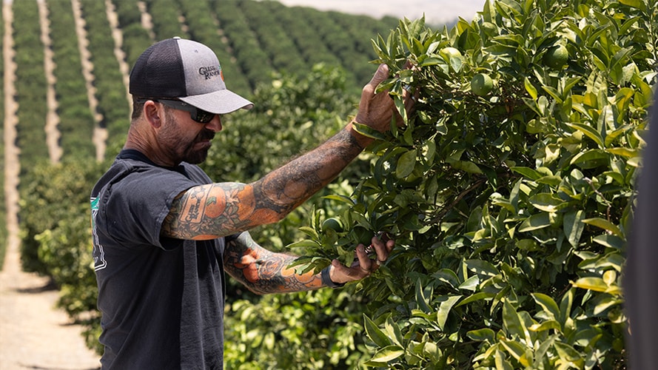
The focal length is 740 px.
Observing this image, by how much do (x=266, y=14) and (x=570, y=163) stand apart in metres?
44.3

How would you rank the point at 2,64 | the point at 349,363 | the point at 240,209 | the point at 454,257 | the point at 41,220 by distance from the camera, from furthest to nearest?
1. the point at 2,64
2. the point at 41,220
3. the point at 349,363
4. the point at 240,209
5. the point at 454,257

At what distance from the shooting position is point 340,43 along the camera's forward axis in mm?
39344

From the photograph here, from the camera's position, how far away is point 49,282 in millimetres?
19422

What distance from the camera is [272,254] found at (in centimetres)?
279

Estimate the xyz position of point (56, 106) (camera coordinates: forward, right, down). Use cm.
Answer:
(3516, -1288, -373)

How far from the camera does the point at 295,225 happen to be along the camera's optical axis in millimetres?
4777

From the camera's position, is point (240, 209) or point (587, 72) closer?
point (587, 72)

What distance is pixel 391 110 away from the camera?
190 centimetres

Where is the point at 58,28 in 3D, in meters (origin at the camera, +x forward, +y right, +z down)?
(40.66, -14.77, -8.56)

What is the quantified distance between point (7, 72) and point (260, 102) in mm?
33591

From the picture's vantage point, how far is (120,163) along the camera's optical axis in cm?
239

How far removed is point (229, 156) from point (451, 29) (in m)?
4.91

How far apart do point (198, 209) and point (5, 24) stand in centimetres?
4451

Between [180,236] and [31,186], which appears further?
[31,186]

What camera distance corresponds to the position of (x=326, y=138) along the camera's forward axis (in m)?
5.40

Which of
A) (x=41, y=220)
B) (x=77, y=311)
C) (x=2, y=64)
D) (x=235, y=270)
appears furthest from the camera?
(x=2, y=64)

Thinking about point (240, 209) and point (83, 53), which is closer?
point (240, 209)

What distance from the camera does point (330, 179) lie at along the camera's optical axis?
2.06 metres

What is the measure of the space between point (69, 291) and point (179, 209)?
34.6 ft

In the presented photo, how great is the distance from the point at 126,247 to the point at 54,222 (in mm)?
16138

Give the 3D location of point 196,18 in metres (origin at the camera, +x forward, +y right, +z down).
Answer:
(41.31, -7.36, -9.27)

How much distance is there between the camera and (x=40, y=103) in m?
33.7
